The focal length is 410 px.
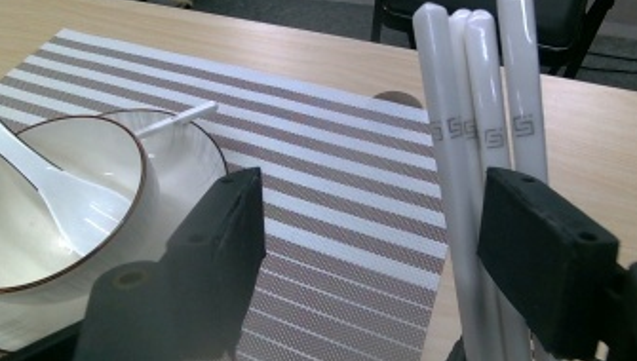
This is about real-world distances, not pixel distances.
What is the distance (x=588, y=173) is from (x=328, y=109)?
0.208 meters

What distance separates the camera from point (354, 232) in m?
0.285

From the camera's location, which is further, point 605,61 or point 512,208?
point 605,61

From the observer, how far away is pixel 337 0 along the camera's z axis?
1.605 meters

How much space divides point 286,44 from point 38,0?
1.089 feet

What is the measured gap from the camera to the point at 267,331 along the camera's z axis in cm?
25.3

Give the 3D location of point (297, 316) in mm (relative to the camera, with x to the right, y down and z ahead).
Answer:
(-12, 83, 257)

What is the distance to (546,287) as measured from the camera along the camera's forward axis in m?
0.071

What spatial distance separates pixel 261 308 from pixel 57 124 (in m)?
0.176

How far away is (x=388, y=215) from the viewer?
0.952 ft

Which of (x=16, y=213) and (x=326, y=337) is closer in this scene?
(x=326, y=337)

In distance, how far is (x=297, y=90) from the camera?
0.373 meters

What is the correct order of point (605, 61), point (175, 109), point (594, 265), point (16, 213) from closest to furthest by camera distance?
1. point (594, 265)
2. point (16, 213)
3. point (175, 109)
4. point (605, 61)

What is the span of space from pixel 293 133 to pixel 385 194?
95 millimetres

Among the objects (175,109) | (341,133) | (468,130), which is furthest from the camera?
(175,109)

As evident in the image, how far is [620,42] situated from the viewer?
1.318 m

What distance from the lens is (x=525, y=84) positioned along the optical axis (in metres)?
0.085

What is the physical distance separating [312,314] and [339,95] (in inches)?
7.55

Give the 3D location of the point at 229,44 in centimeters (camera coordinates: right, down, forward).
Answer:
(-9.1, -13.9, 42.3)

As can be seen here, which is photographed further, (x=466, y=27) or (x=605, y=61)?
(x=605, y=61)

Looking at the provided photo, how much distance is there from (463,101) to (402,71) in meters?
0.303

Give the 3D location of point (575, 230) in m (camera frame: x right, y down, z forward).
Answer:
(0.043, 0.008, 0.067)

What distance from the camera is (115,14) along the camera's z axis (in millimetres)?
477
